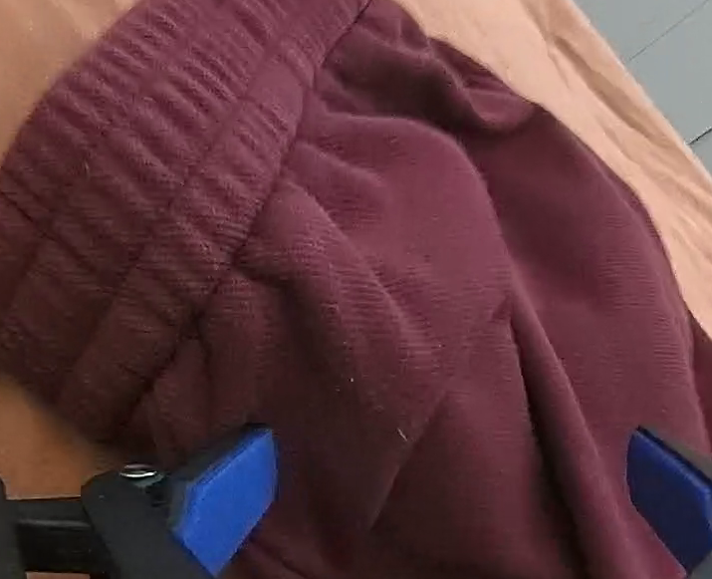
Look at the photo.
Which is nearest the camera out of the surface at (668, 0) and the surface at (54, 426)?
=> the surface at (54, 426)
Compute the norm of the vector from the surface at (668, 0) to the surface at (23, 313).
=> 309.6 centimetres
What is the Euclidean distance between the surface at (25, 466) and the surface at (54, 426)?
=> 1.3 centimetres
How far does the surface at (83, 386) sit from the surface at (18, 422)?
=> 2.0 centimetres
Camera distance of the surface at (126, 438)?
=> 17.0 centimetres
